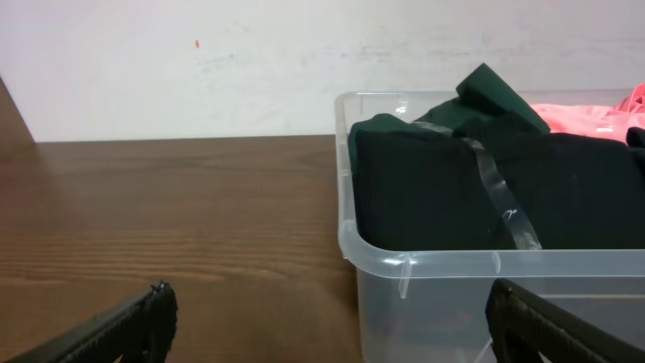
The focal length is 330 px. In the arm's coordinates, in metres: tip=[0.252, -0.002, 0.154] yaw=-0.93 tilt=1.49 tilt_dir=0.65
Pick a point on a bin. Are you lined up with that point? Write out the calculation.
Bin: at (424, 287)
Spot straight below the gripper: below the picture
Offset right in the picture ~ 0.051 m
Offset up in the picture ~ 0.054 m
Picture right, in the arm's axes = (cos(yaw), sin(yaw)) = (cos(-0.93), sin(-0.93)) = (0.598, -0.802)
Picture up, in the arm's axes = (-sin(yaw), cos(yaw)) = (0.802, 0.598)
Move = offset right * picture right + offset up * picture up = 0.051 * (0.598, -0.802) + 0.054 * (0.802, 0.598) = (0.074, -0.009) m
Goal = tip + move = (0.252, -0.002) + (0.074, -0.009) = (0.326, -0.011) m
Distance to move = sqrt(0.074**2 + (-0.009)**2) = 0.075 m
Lined up (within 0.02 m)? 0.075 >= 0.02, so no
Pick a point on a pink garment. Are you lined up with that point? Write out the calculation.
Pink garment: at (597, 121)
Spot straight below the gripper: below the picture
Offset right in the picture ~ 0.269 m
Offset up in the picture ~ 0.245 m
Picture right, in the arm's axes = (cos(yaw), sin(yaw)) = (cos(-0.93), sin(-0.93)) = (0.598, -0.802)
Picture up, in the arm's axes = (-sin(yaw), cos(yaw)) = (0.802, 0.598)
Move = offset right * picture right + offset up * picture up = 0.269 * (0.598, -0.802) + 0.245 * (0.802, 0.598) = (0.357, -0.069) m
Goal = tip + move = (0.252, -0.002) + (0.357, -0.069) = (0.609, -0.071) m
Distance to move = sqrt(0.357**2 + (-0.069)**2) = 0.364 m
Lined up (within 0.02 m)? 0.364 >= 0.02, so no
